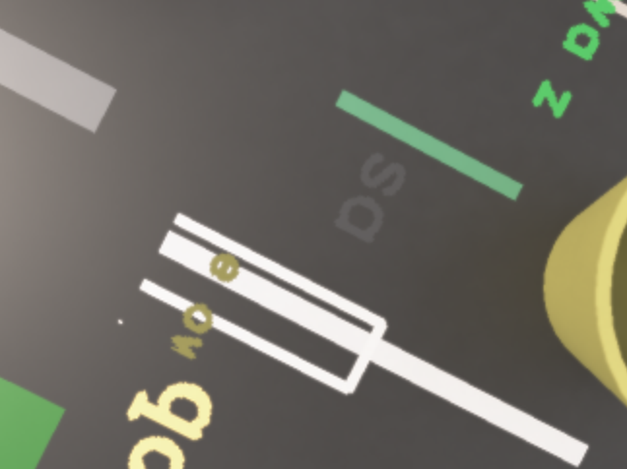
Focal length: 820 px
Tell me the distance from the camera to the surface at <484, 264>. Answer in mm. 242mm.
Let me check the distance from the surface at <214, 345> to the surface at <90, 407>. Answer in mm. 40mm.
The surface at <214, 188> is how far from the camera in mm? 242mm.
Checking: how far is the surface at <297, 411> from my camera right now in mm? 239mm.
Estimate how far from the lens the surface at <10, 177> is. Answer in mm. 241mm.
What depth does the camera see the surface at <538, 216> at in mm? 242mm.
